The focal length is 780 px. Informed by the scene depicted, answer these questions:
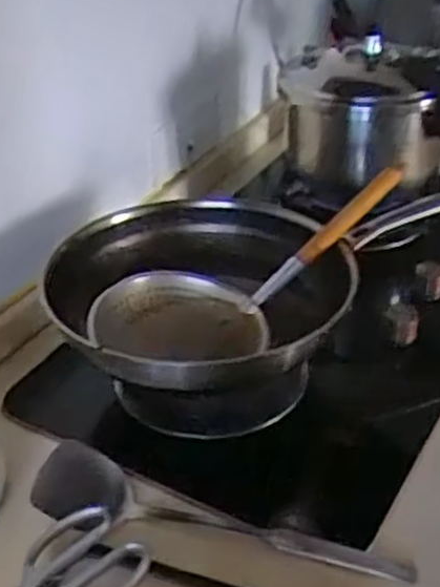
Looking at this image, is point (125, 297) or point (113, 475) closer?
point (113, 475)

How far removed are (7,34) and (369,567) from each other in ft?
3.416

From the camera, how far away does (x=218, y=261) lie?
0.990 meters

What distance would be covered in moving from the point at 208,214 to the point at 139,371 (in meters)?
0.312

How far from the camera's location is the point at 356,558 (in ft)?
2.281

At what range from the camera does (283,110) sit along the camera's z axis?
1.461 metres

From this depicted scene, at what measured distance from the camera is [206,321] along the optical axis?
859mm

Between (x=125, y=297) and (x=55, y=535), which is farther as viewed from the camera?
(x=125, y=297)

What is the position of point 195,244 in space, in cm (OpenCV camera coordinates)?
(-3.1, -6.1, 97.5)

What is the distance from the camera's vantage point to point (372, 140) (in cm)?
110.4

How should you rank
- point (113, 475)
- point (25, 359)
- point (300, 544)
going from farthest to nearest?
point (25, 359) > point (113, 475) > point (300, 544)

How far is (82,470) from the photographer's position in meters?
0.772

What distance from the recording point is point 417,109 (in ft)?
3.455

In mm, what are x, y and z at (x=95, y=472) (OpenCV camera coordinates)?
(-127, 182, 778)

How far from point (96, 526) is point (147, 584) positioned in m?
0.083

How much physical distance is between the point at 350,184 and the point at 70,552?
2.265 ft

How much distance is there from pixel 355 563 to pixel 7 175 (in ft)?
4.140

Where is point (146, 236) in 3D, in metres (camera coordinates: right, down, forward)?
(-0.090, -0.069, 0.955)

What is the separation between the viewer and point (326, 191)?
1.155 meters

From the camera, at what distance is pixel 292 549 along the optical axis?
2.301ft

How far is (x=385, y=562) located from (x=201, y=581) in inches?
6.55

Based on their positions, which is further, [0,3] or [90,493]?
[0,3]

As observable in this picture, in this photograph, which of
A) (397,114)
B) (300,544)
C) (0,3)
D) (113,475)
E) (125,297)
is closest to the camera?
(300,544)
